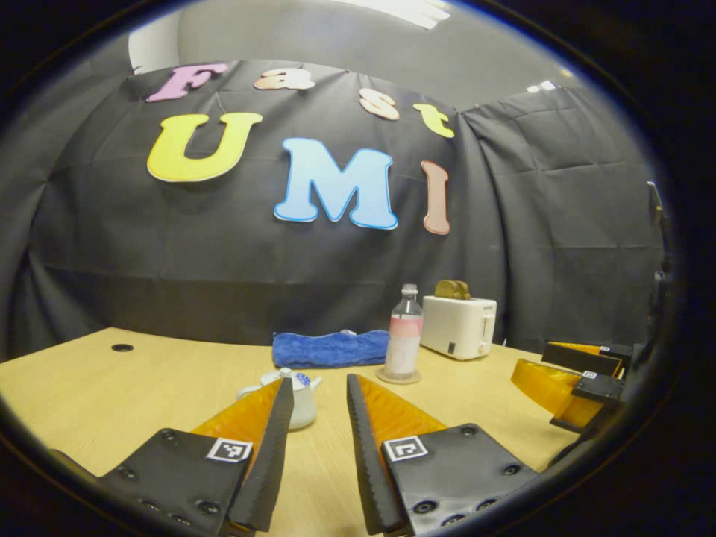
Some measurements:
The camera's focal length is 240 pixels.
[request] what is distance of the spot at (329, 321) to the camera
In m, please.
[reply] About 0.658 m.
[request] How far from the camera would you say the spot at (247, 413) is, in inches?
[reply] Its depth is about 3.3 in.
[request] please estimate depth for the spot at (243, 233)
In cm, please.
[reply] Maybe 56.8 cm.
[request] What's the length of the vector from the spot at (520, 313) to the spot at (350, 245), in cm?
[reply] 73.8 cm
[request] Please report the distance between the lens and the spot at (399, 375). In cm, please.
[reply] Approximately 41.7 cm.
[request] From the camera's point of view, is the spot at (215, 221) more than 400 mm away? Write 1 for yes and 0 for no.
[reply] 1
